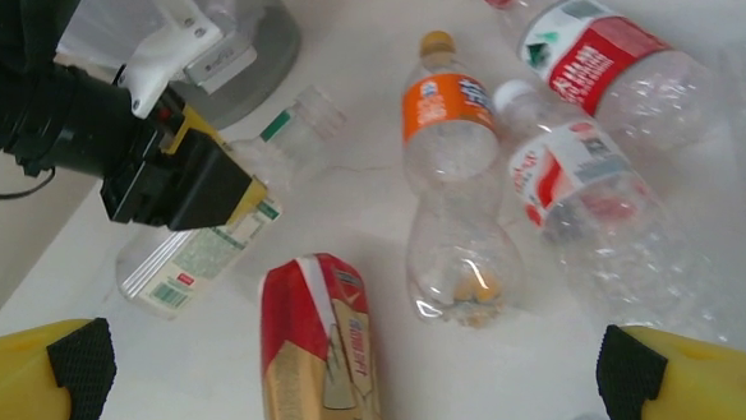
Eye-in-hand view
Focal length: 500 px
How big is the sideways gap from the hand to the green-label bottle seen at 294,121, and which way (cm)? Round it.
4cm left
What distance separates the green-label bottle seen at 294,121 from the camera (cm)? Round it.
approx. 38cm
